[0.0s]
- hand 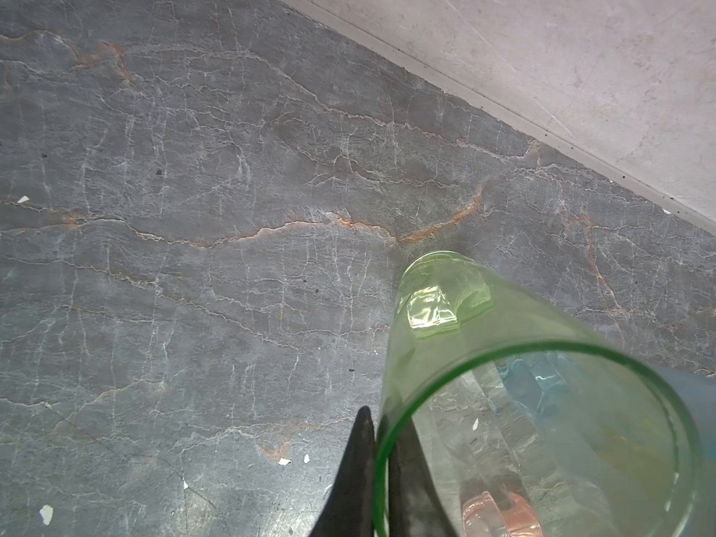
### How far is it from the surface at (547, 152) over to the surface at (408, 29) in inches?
5.5

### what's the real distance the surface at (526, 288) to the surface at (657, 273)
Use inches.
5.2

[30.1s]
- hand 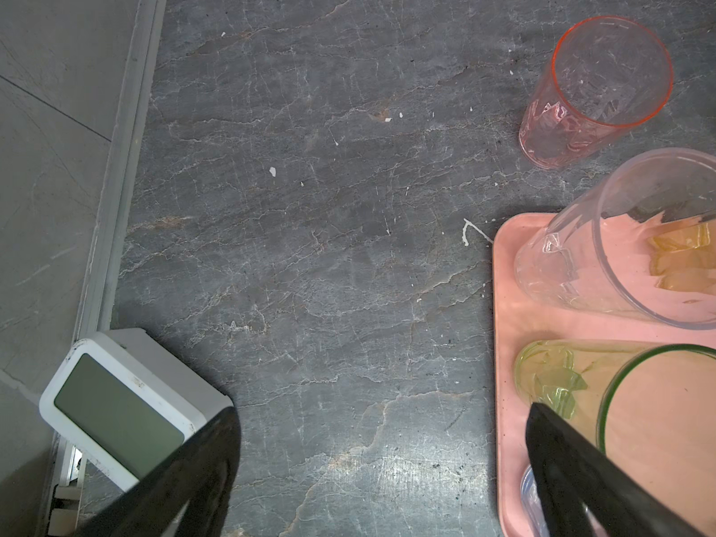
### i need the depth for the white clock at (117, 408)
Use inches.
10.3

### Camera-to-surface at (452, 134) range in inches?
11.6

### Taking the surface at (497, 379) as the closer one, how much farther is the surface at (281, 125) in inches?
2.5

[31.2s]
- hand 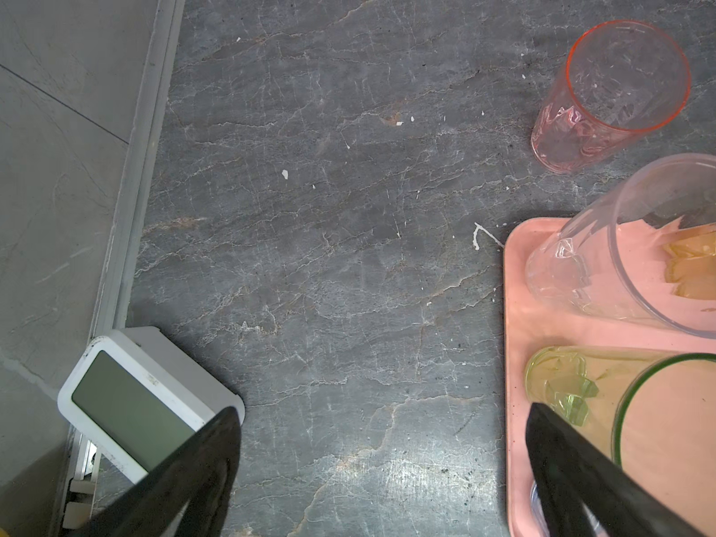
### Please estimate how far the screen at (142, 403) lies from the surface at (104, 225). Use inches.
9.4

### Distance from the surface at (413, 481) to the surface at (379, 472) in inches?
1.2

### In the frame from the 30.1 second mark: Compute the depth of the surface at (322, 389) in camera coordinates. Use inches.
11.2

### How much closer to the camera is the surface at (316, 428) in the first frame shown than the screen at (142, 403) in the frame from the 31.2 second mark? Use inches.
2.1

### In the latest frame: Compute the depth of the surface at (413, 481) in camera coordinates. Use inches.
10.5

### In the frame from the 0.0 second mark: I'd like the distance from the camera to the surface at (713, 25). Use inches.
5.3

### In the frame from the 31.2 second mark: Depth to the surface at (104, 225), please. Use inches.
15.4

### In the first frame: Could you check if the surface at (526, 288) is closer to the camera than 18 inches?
yes

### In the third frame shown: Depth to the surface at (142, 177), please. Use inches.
13.9

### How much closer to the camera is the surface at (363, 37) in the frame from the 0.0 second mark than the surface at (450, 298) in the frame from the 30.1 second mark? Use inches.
2.6

